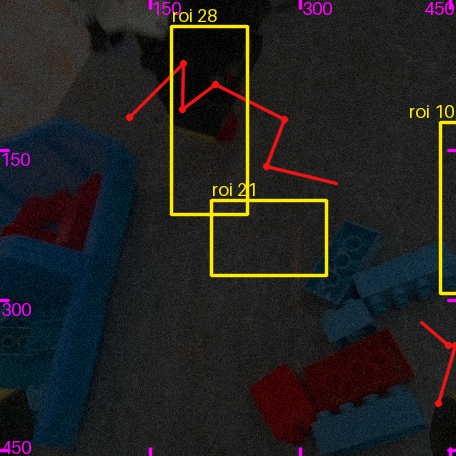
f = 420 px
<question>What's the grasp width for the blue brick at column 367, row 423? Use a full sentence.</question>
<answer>From the image, the width of the blue brick at column 367, row 423 is estimated at 25mm.</answer>
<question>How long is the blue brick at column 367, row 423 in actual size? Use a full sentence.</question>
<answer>The longest measurement of the blue brick at column 367, row 423 is around 64mm.</answer>
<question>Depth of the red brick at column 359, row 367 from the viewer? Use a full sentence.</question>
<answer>The red brick at column 359, row 367 lies at roughly 273mm from the camera.</answer>
